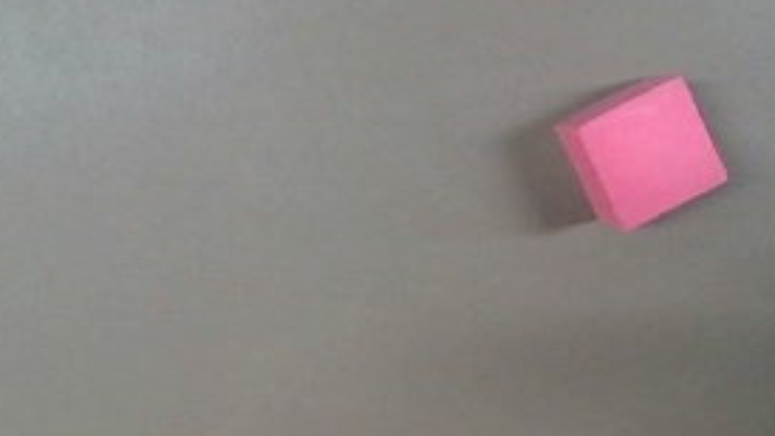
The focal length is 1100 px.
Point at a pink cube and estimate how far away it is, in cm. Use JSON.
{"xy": [643, 157], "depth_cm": 55.2}
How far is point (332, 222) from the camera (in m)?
0.61
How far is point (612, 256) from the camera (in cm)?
61.8
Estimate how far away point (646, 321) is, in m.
0.62
